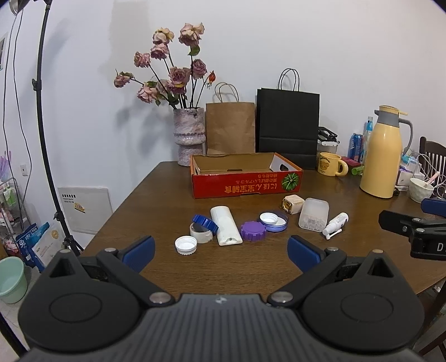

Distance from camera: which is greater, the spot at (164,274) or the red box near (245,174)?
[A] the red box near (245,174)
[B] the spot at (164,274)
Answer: A
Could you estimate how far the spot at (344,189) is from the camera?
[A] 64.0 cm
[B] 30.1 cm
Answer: A
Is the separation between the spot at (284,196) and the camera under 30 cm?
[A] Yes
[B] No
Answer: B
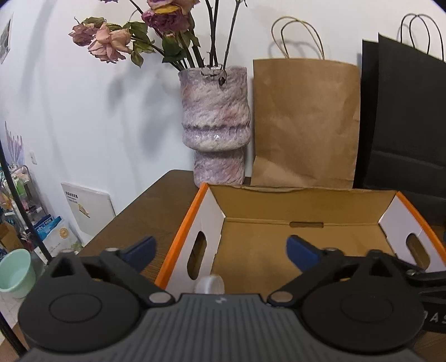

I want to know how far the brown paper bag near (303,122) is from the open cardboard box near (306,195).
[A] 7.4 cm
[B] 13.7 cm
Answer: B
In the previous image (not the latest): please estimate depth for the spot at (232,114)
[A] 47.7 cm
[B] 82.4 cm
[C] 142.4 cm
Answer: B
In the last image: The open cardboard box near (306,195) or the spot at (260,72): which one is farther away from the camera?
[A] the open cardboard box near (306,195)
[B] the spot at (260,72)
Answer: B
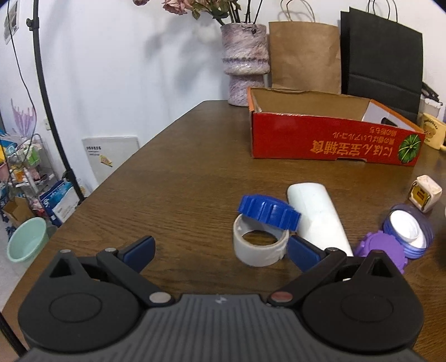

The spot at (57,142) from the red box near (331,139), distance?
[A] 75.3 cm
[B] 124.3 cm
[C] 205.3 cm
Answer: A
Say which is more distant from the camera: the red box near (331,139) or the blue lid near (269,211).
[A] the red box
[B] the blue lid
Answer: A
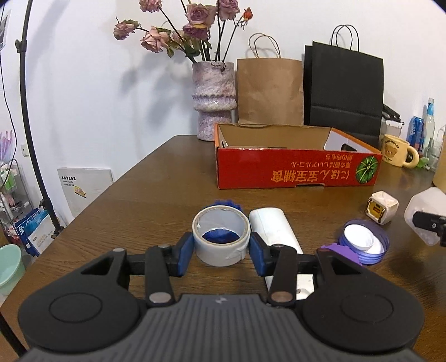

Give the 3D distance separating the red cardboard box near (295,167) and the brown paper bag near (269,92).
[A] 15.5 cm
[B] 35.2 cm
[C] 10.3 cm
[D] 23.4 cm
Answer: B
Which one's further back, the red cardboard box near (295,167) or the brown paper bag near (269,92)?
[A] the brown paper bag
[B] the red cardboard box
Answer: A
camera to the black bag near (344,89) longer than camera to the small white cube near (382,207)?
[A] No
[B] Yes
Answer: B
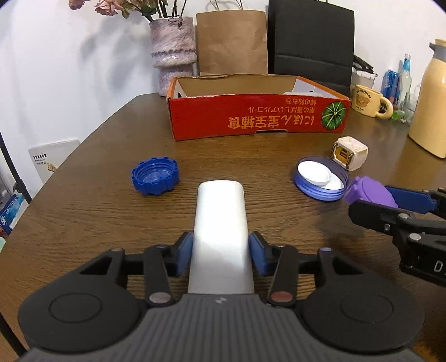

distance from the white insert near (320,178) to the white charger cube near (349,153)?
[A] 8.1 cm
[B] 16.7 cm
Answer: A
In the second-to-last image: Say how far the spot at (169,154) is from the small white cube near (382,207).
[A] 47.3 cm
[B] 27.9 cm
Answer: A
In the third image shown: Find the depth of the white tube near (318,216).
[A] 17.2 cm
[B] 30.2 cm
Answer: A
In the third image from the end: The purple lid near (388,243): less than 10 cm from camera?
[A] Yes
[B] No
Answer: B
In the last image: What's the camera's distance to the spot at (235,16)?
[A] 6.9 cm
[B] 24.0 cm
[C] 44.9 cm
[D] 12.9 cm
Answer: C
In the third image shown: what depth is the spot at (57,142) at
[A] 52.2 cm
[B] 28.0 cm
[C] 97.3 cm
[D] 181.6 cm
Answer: A
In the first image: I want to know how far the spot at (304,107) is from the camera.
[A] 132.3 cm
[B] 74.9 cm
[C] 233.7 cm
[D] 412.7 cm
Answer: B
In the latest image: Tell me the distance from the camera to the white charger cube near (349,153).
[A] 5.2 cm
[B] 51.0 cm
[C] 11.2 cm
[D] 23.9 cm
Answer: D
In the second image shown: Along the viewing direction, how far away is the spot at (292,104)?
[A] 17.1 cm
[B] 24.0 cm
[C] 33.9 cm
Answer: C
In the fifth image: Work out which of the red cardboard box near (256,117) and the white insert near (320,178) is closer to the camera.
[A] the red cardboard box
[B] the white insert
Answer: B
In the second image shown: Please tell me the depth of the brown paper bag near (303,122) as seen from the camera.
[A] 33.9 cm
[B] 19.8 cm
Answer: A
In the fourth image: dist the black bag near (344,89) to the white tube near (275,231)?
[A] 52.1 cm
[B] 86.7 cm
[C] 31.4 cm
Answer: A
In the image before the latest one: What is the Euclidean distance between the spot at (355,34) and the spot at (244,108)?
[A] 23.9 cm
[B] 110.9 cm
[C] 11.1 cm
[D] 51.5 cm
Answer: D
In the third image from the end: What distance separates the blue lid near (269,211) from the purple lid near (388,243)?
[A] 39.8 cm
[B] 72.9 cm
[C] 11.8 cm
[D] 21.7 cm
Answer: C
